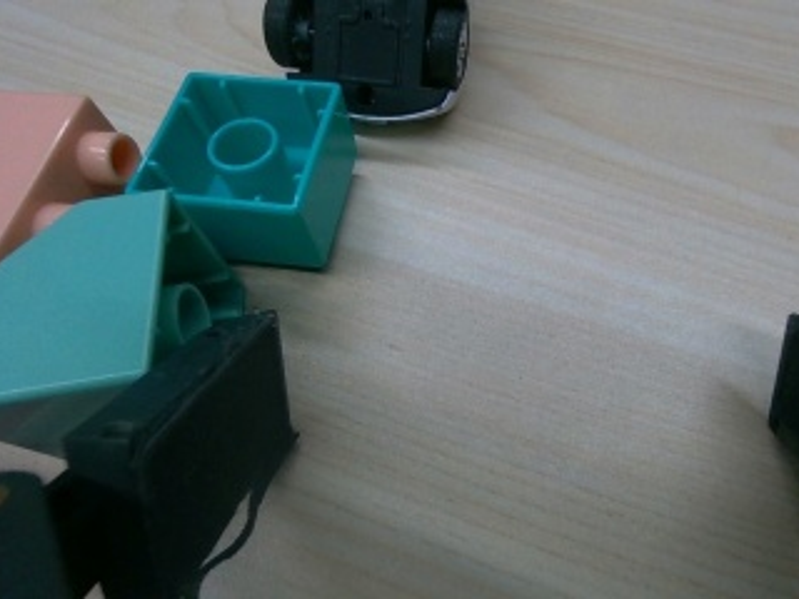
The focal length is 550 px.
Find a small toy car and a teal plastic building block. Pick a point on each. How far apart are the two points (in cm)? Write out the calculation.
Small toy car: pixel (383, 46), depth ≈ 11.6 cm
Teal plastic building block: pixel (250, 153), depth ≈ 10.8 cm
Offset in the image plane ≈ 3.5 cm
Depth offset = 11.6 - 10.8 = 0.8 cm
Straight-line distance = √(offset in the image plane² + depth offset²) = √(3.5² + 0.8²) = 3.6 cm
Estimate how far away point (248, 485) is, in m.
0.073
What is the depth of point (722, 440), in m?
0.098
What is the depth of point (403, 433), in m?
0.099
